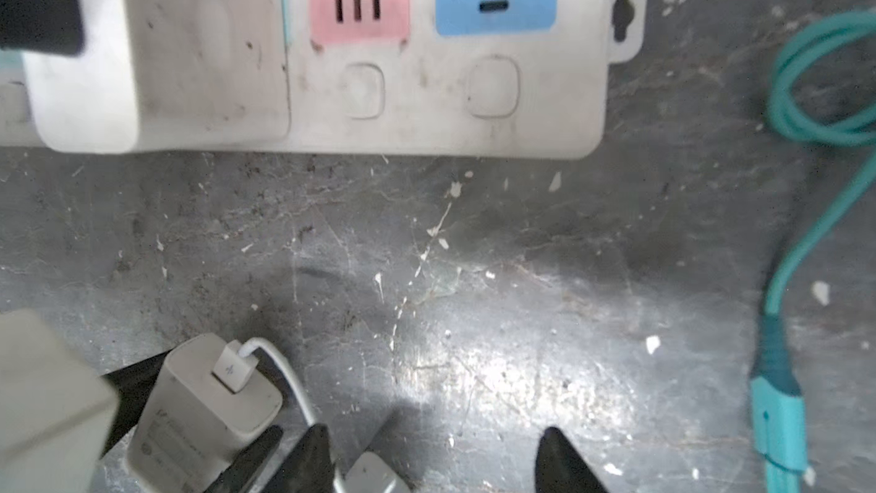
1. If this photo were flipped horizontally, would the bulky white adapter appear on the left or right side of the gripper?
Right
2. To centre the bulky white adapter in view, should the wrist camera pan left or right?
Left
